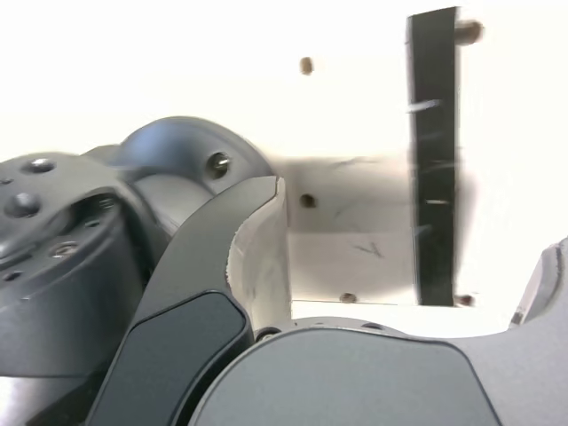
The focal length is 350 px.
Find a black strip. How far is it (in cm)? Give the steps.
Position in the image: (432, 159)
Endpoints: (414, 156), (456, 156)
Size in pixels = 456 - 414 = 42 px
Real size ≈ 1.8 cm
Depth = focal length · real size / size in pixels = 350 · 1.8 / 42 = 15.0 cm
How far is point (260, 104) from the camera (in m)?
0.167
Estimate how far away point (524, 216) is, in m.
0.162
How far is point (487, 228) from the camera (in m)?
0.169
